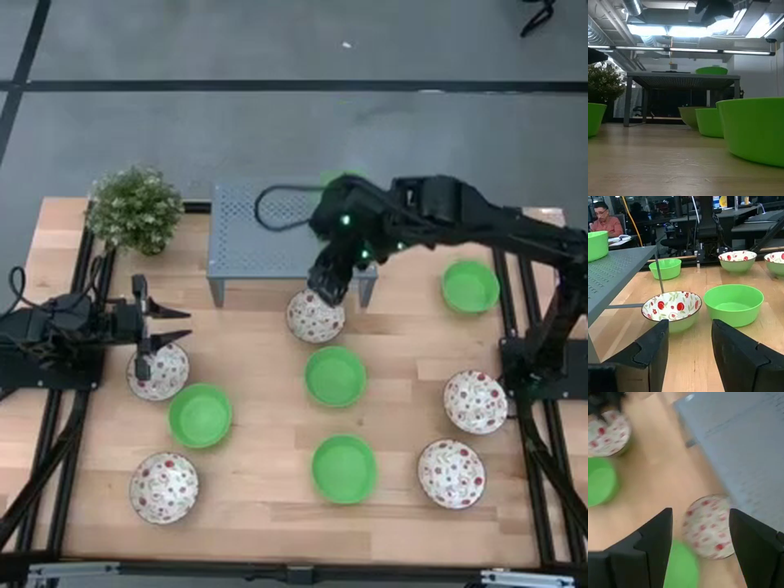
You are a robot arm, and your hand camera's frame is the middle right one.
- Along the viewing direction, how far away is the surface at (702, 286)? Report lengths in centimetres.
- 57 centimetres
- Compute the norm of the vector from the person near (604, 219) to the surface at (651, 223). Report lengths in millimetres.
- 909 millimetres
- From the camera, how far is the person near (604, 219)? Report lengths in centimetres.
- 196 centimetres
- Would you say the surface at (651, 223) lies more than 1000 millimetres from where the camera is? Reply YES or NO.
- YES
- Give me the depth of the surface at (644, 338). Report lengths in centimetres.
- 8 centimetres
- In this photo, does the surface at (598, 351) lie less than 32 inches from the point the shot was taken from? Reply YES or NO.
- YES
